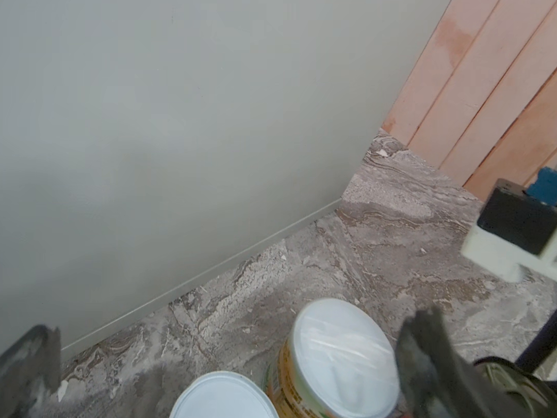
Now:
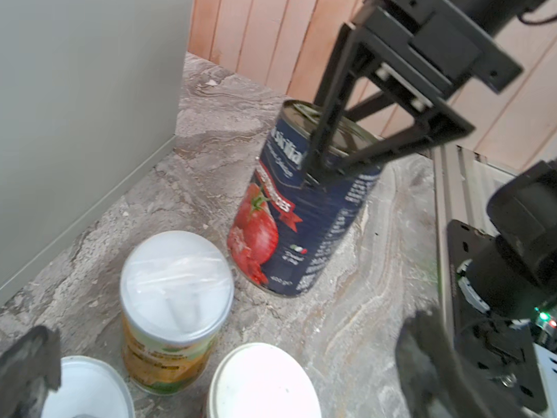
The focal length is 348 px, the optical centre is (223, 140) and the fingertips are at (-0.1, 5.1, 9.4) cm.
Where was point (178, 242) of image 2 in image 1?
[349, 315]
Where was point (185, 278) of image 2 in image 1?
[353, 355]
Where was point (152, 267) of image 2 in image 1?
[324, 329]
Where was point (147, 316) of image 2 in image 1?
[315, 374]
